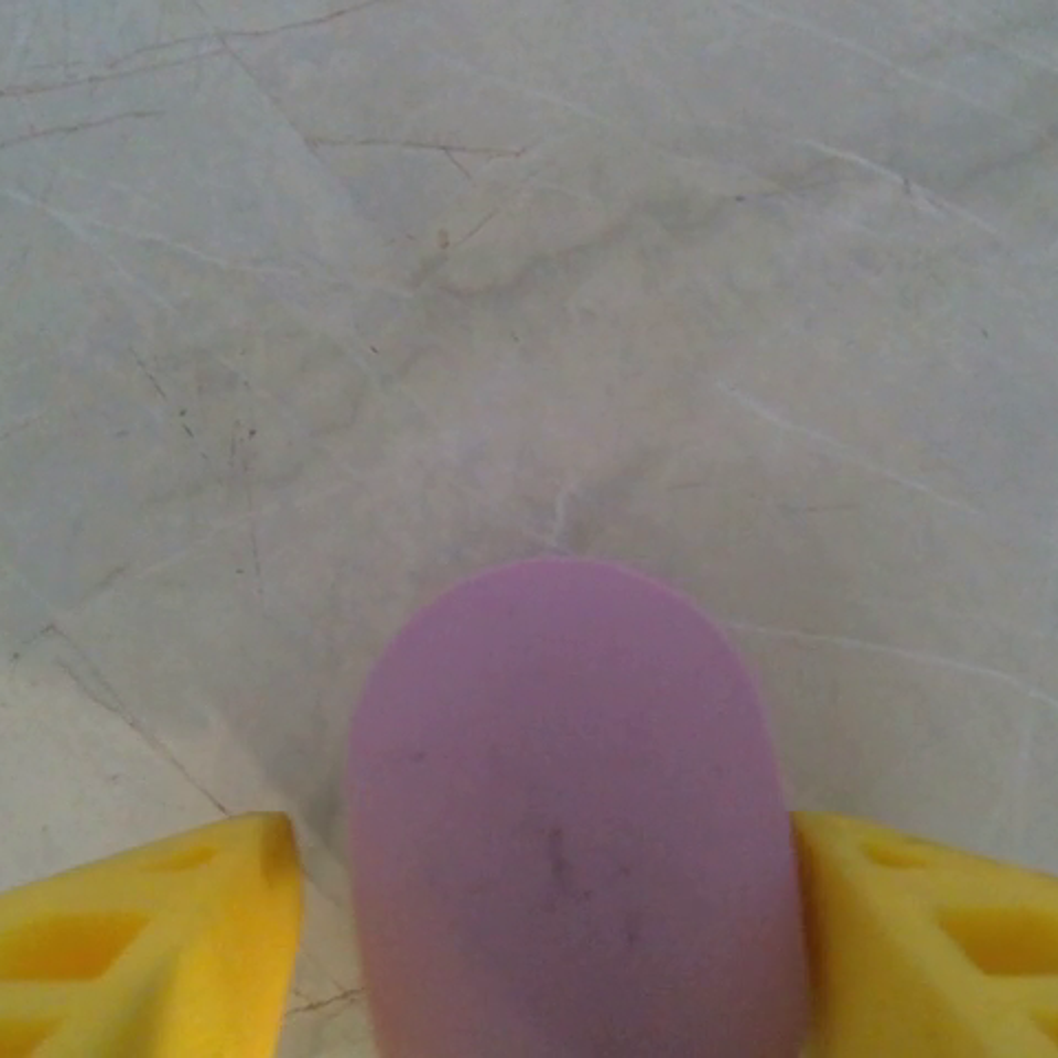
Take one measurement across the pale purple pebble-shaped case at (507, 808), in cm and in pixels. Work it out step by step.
Actual span ≈ 3.9 cm
Opposite edges: (349, 808), (783, 808)
Span in the image = 783 - 349 = 434 px
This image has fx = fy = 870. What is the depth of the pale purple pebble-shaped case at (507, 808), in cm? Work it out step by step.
Distance from the camera = focal length × actual span / span in the image = 870 × 3.9 / 434 = 7.8 cm
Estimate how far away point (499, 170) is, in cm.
10.8
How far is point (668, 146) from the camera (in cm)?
10.8
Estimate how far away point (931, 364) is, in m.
0.106
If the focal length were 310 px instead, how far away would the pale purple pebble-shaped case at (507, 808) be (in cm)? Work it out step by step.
Distance from the camera = focal length × actual span / span in the image = 310 × 3.9 / 434 = 2.8 cm
